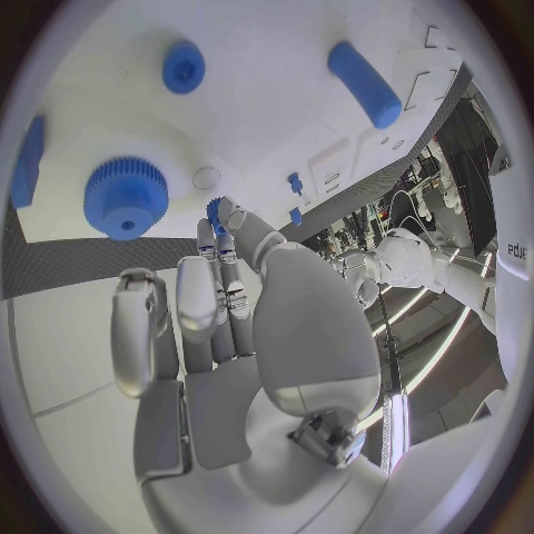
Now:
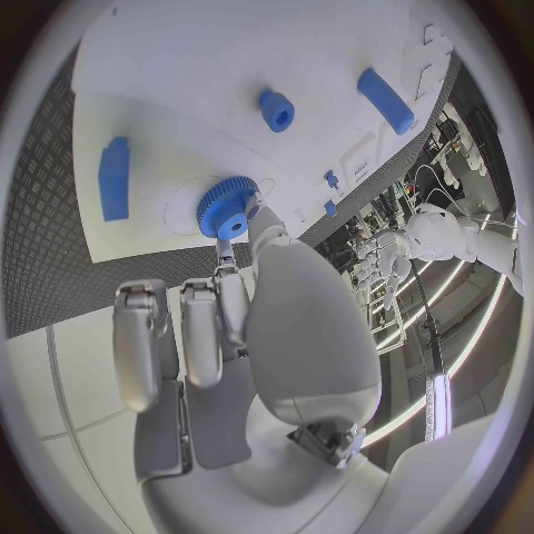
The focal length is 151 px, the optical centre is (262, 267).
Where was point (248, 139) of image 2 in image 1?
[174, 113]
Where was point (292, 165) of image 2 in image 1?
[242, 155]
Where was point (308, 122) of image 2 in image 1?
[261, 102]
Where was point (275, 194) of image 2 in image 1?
[223, 188]
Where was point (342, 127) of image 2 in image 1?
[310, 120]
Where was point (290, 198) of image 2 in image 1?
[244, 197]
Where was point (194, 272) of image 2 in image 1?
[137, 263]
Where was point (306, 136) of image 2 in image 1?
[259, 120]
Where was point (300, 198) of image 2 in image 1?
[258, 199]
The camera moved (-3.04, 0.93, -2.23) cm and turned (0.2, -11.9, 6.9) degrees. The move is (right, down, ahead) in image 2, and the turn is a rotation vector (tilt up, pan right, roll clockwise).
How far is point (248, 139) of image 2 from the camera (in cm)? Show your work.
In image 1: (174, 113)
Lens distortion: too large to triangulate
Depth by eye ≈ 8.4 cm
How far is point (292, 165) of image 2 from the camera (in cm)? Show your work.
In image 1: (242, 155)
Lens distortion: too large to triangulate
Depth by eye ≈ 13.1 cm
